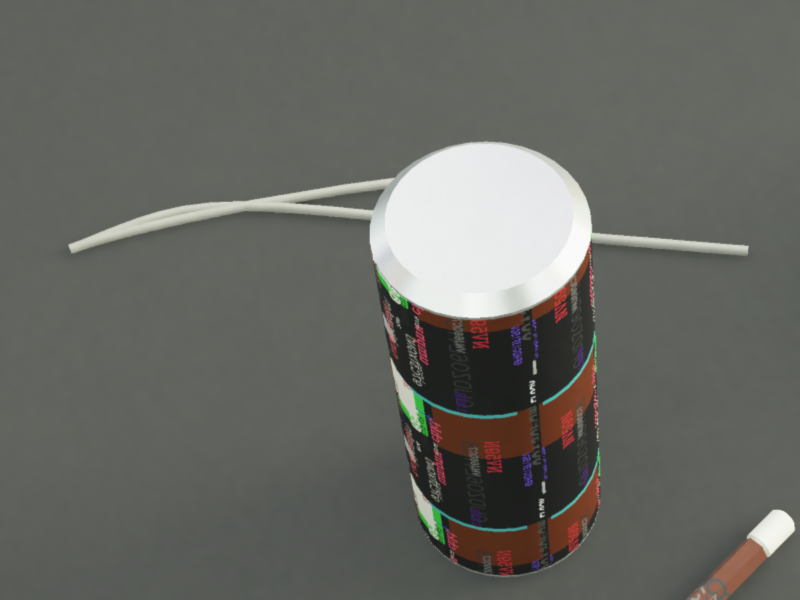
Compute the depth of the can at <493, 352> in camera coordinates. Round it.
approximately 50 centimetres

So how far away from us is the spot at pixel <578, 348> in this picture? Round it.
approximately 52 centimetres

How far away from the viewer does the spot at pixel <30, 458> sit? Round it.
approximately 63 centimetres

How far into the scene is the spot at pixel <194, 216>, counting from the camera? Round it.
approximately 68 centimetres

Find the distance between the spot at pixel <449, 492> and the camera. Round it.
approximately 56 centimetres

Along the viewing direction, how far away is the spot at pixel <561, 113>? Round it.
approximately 69 centimetres

